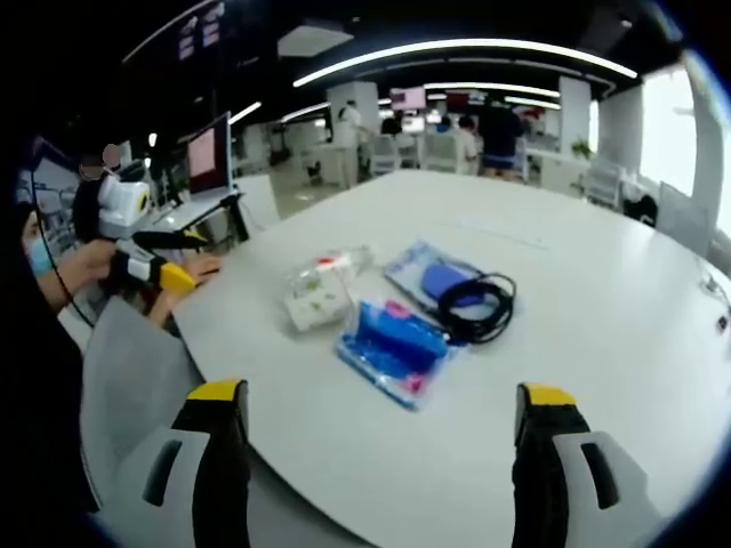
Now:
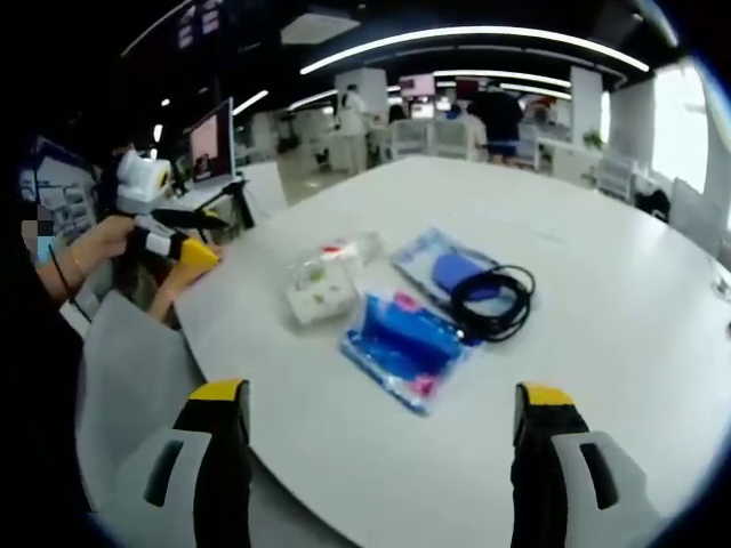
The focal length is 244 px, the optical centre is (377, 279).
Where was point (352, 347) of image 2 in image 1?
[346, 350]
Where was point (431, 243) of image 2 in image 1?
[419, 254]
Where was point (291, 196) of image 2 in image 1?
[284, 209]
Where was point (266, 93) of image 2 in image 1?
[259, 104]
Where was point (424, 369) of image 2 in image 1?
[413, 368]
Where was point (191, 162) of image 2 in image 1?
[187, 173]
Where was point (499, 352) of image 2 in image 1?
[483, 352]
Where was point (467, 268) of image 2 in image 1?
[453, 277]
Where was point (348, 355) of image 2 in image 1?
[343, 358]
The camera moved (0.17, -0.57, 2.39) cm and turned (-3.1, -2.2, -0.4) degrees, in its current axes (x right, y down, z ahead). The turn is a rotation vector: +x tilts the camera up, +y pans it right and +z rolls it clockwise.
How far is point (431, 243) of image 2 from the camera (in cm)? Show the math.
In image 1: (419, 254)
Lens distortion: small
Without the rotation = (419, 254) rotated by (3.1, 2.2, 0.4) degrees = (429, 241)
Parallax in x = 429 - 431 = -2 px, too small to triangulate
Depth by eye ≈ 39.1 cm
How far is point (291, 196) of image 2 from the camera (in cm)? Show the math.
In image 1: (284, 209)
Lens distortion: too large to triangulate
Depth by eye ≈ 327.1 cm
